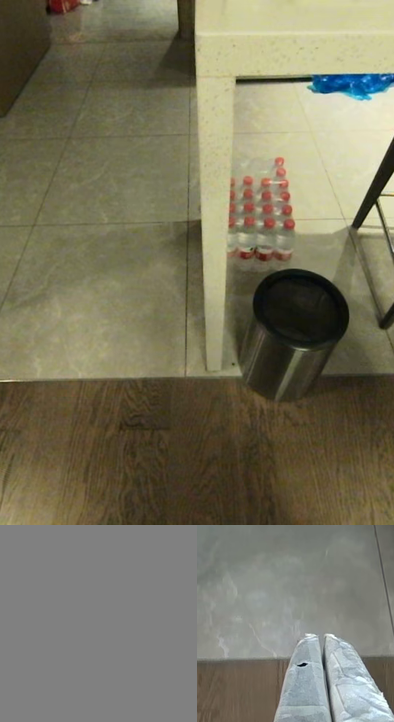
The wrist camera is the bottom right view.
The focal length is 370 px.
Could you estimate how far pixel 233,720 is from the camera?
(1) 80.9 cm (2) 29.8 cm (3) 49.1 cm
(1)
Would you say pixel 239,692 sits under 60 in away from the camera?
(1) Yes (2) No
(1)
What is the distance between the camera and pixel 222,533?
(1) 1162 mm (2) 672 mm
(1)
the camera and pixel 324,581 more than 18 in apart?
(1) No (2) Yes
(2)
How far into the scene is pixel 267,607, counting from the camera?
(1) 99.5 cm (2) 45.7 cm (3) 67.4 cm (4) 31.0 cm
(1)
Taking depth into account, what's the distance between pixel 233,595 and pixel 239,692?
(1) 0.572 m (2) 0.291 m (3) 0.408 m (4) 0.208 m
(2)
